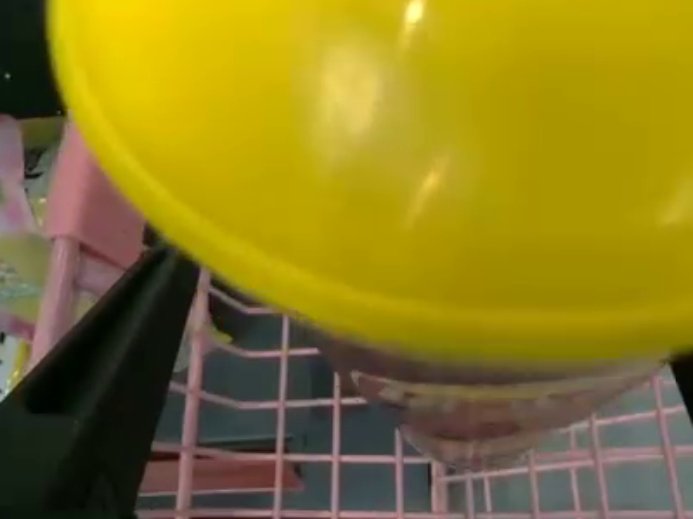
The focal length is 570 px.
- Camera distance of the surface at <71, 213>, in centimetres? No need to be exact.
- 16 centimetres
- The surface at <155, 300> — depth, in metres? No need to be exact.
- 0.10 metres
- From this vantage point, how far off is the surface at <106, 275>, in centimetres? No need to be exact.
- 17 centimetres
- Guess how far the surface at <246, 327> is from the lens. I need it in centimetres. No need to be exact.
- 39 centimetres
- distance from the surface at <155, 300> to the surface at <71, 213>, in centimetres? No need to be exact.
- 8 centimetres
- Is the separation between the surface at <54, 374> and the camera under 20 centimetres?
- Yes
